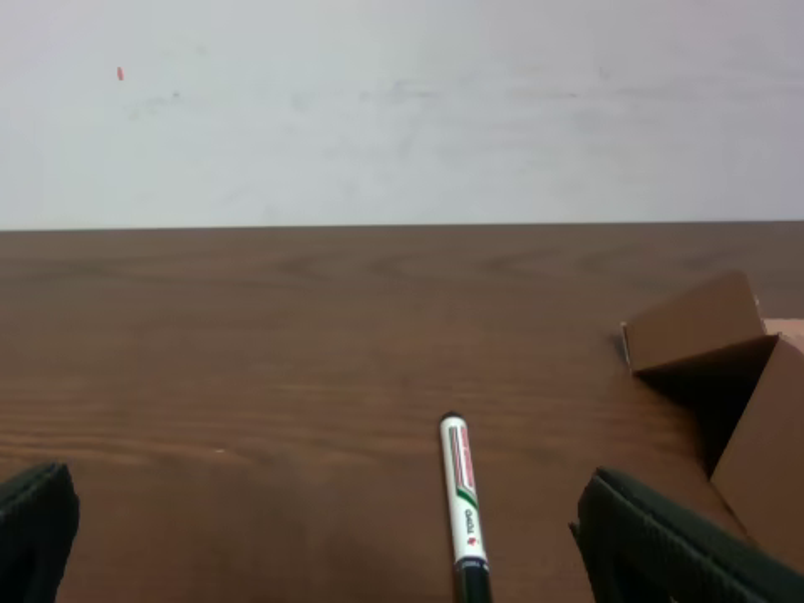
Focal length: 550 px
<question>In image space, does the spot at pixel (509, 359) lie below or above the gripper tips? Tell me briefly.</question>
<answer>The spot at pixel (509, 359) appears above the gripper tips in the image.</answer>
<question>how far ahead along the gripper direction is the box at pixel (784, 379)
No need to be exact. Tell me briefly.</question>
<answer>About 13 cm, forward only.</answer>
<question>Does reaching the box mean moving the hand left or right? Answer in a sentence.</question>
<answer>It's right for the box.</answer>
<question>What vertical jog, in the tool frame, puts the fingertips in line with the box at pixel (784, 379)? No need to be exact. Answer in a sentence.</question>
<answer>Move the gripper 7 cm down.</answer>
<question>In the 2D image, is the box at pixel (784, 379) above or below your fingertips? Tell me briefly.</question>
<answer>The box at pixel (784, 379) appears above the fingertips in the 2D image.</answer>
